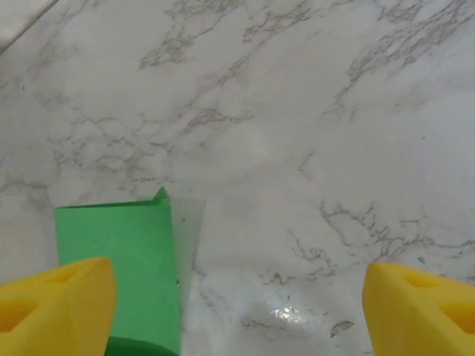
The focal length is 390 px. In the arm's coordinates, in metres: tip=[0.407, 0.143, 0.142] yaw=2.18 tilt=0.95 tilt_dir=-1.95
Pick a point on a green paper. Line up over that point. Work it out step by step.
Green paper: pixel (130, 233)
Where the gripper would land: (401, 270)
Error right in the image ~ -0.175 m
Error up in the image ~ 0.022 m
Image right, in the arm's axes = (cos(yaw), sin(yaw)) = (cos(2.18), sin(2.18)) = (-0.572, 0.820)
Image up, in the arm's axes = (-sin(yaw), cos(yaw)) = (-0.820, -0.572)
Move = error right * image right + error up * image up = -0.175 * (-0.572, 0.820) + 0.022 * (-0.820, -0.572) = (0.082, -0.156) m
Target = tip + move = (0.407, 0.143) + (0.082, -0.156) = (0.489, -0.013) m
Distance to move = sqrt(0.082**2 + (-0.156)**2) = 0.176 m
Lined up before the move (within 0.02 m)? 0.176 >= 0.02, so no
